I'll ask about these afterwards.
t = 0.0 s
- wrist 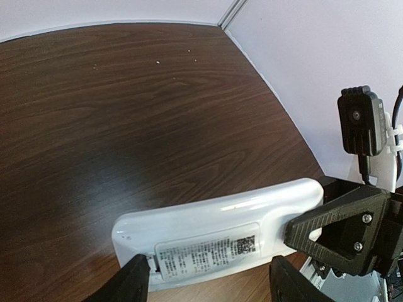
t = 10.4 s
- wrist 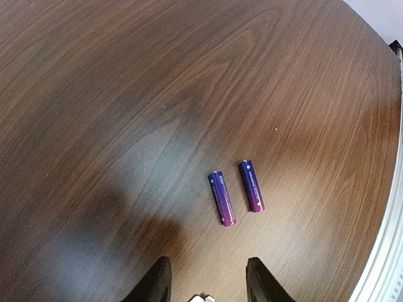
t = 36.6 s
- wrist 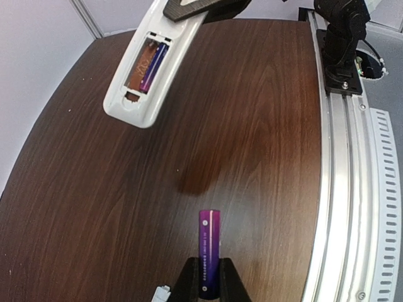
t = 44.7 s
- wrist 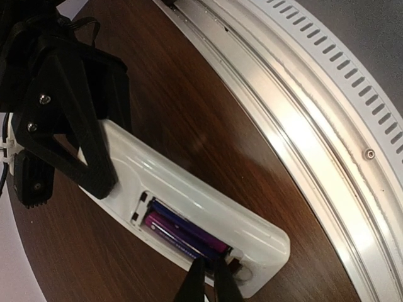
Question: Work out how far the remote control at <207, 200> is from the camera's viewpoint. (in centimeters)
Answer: Approximately 9.3 cm.

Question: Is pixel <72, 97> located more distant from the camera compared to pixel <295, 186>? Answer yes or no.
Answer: No.

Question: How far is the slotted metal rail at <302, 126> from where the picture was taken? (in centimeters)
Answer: Approximately 18.3 cm.

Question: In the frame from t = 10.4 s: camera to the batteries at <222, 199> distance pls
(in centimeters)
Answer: Approximately 15.9 cm.

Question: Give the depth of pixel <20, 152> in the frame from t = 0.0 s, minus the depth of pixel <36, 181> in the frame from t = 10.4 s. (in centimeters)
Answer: 8.6 cm.

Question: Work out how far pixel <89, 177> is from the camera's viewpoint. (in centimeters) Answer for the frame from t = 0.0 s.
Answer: Approximately 26.5 cm.

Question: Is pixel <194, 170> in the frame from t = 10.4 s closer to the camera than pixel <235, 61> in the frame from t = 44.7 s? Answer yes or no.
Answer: Yes.

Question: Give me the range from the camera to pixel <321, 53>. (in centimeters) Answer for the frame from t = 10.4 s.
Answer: Approximately 23.7 cm.

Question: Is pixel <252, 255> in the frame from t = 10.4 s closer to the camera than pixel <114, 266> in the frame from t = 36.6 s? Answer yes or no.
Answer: Yes.

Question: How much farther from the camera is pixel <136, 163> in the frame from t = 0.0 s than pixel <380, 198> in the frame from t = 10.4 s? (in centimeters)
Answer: 10.4 cm.

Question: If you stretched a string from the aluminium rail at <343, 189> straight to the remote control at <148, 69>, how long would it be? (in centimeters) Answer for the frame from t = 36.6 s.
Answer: Approximately 26.1 cm.

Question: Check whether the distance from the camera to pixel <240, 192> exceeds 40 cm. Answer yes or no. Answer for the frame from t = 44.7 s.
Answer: No.

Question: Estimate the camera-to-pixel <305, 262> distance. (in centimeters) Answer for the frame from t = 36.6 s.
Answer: Approximately 20.8 cm.

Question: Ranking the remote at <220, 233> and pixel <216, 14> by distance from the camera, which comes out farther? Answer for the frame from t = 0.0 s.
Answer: Pixel <216, 14>.

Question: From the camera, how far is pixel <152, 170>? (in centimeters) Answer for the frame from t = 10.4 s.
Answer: Approximately 16.1 cm.

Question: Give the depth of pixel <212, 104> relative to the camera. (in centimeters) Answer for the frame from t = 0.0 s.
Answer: Approximately 44.6 cm.

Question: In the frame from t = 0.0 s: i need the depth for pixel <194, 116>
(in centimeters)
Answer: Approximately 40.5 cm.

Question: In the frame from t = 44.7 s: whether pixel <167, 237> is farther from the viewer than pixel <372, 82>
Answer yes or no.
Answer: No.

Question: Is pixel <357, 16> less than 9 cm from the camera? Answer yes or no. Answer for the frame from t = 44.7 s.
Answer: No.

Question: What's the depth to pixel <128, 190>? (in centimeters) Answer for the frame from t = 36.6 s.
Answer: Approximately 30.3 cm.

